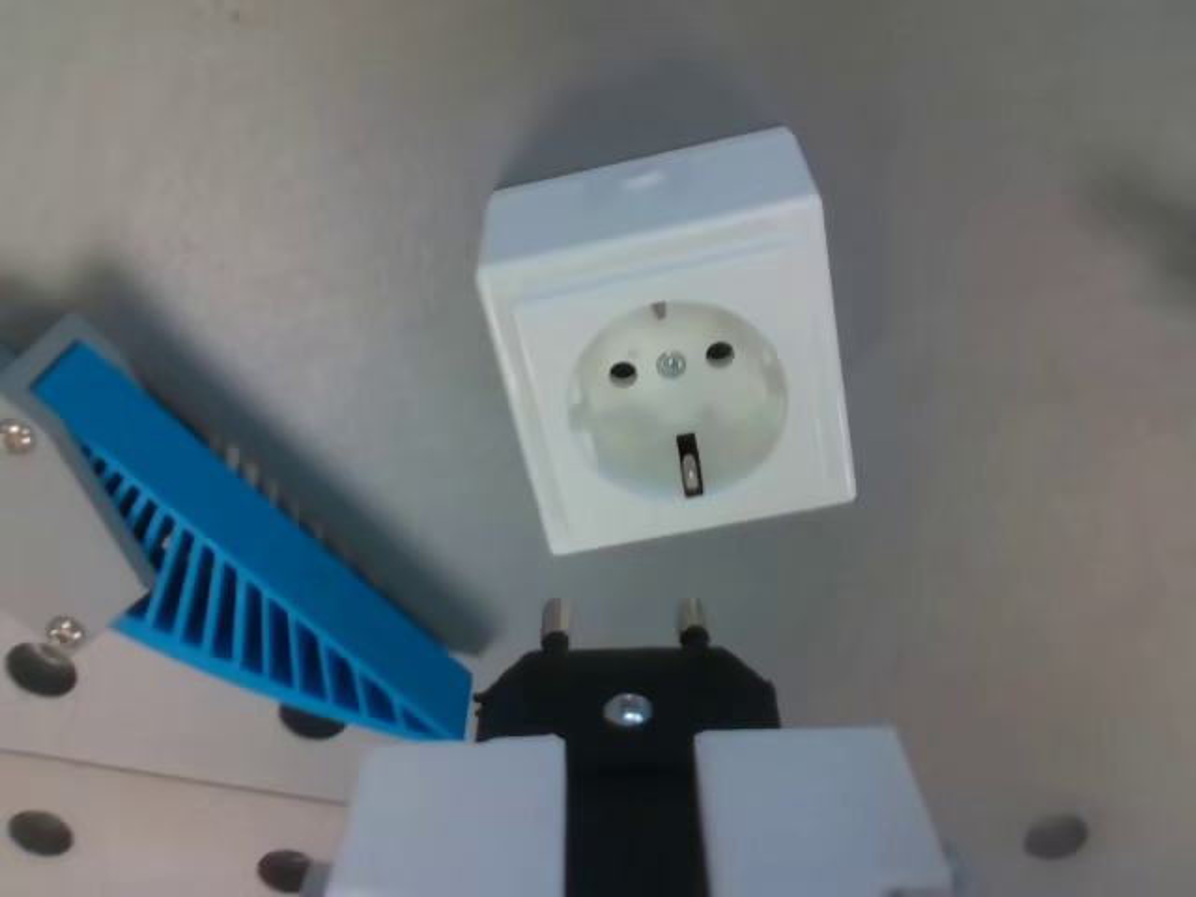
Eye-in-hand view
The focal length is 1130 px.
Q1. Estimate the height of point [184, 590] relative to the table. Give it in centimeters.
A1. 3.2

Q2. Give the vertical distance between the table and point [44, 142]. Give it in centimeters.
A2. 0.0

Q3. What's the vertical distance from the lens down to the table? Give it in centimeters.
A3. 23.7

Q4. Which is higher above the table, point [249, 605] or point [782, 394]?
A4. point [782, 394]

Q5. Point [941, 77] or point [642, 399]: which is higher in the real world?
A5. point [642, 399]

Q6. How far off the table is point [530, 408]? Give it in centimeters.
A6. 5.0

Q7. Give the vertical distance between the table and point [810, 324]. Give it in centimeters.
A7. 5.1

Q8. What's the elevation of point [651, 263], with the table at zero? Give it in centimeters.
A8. 4.9

